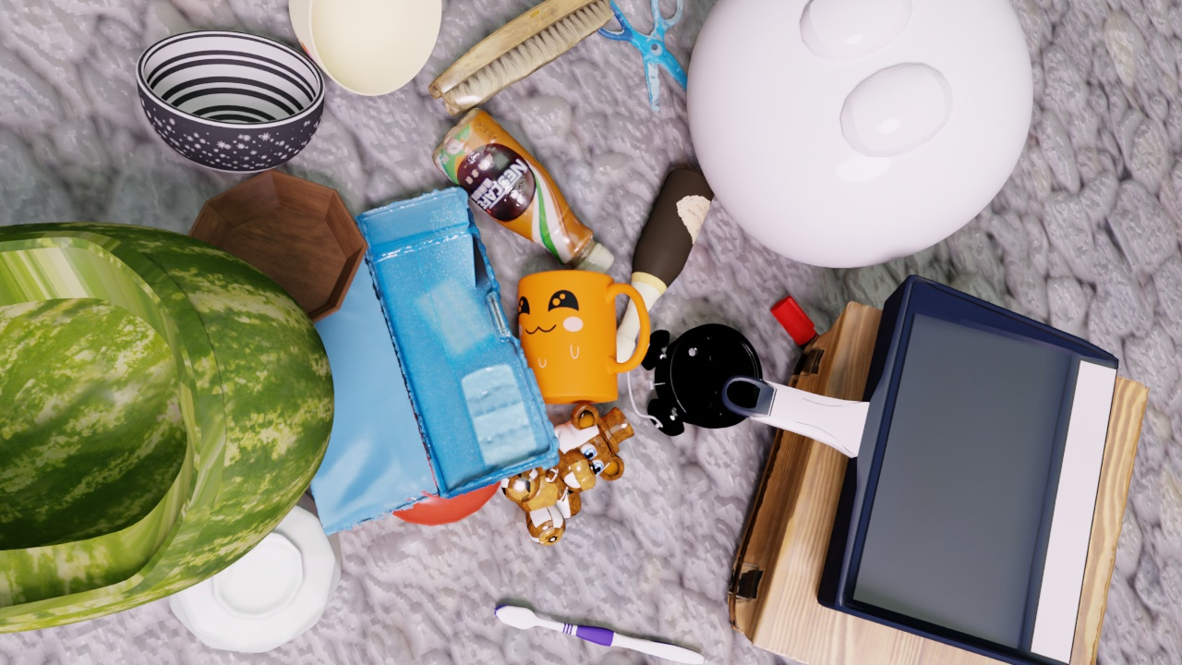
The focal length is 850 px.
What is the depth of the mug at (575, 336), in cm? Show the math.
Edges: (518, 331), (650, 331)
Physical span ≈ 10.3 cm
Apparent span = 650 − 518 = 132 px
Distance from the camera = focal length × physical span / apparent span = 850 × 10.3 / 132 = 66.3 cm
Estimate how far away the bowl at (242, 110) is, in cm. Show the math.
Edges: (137, 93), (325, 93)
Physical span ≈ 13.3 cm
Apparent span = 325 − 137 = 188 px
Distance from the camera = focal length × physical span / apparent span = 850 × 13.3 / 188 = 60.1 cm
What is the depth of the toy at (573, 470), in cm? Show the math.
Edges: (625, 416), (525, 518)
Physical span ≈ 11.2 cm
Apparent span = √((625 − 525)² + (518 − 416)²) = 143 px
Distance from the camera = focal length × physical span / apparent span = 850 × 11.2 / 143 = 66.6 cm
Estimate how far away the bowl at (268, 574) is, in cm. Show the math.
Edges: (196, 638), (335, 540)
Physical span ≈ 11.5 cm
Apparent span = √((335 − 196)² + (638 − 540)²) = 170 px
Distance from the camera = focal length × physical span / apparent span = 850 × 11.5 / 170 = 57.5 cm
